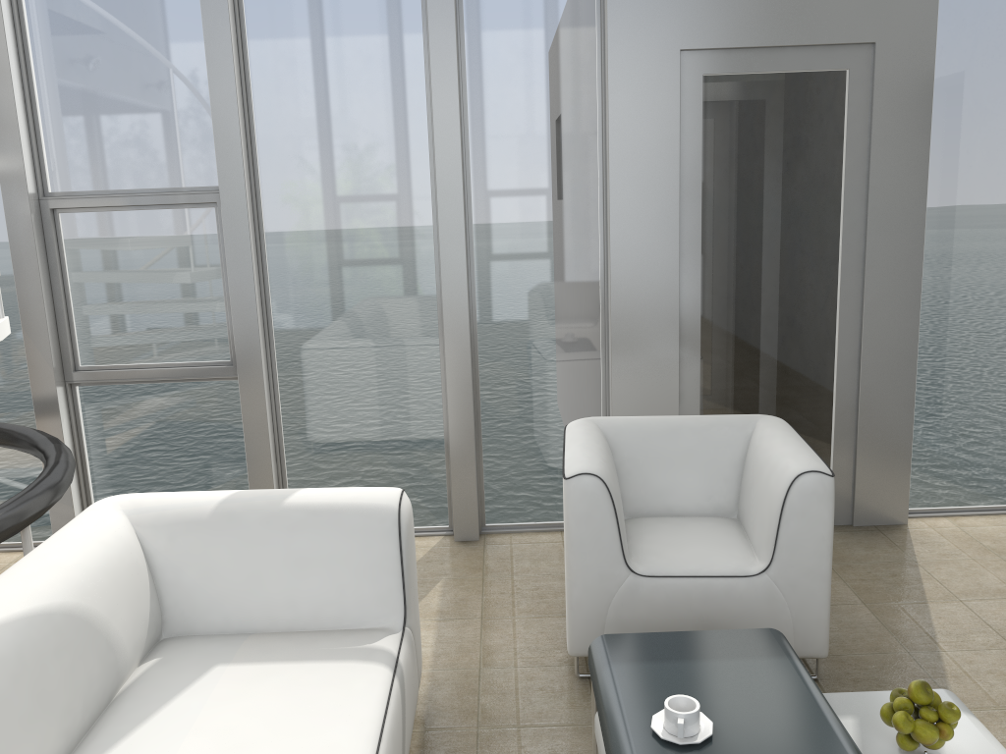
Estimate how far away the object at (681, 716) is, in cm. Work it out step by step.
Endpoints: (681, 694), (681, 738)
Real size ≈ 9.6 cm
Apparent size = 738 - 694 = 44 px
Focal length ≈ 870 px
Depth = focal length * real size / apparent size = 870 * 9.6 / 44 = 189.8 cm
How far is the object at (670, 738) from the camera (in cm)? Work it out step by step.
Endpoints: (650, 726), (713, 729)
Real size ≈ 13.7 cm
Apparent size = sqrt((713 - 650)^2 + (729 - 726)^2) = 63 px
Depth = focal length * real size / apparent size = 870 * 13.7 / 63 = 189.2 cm
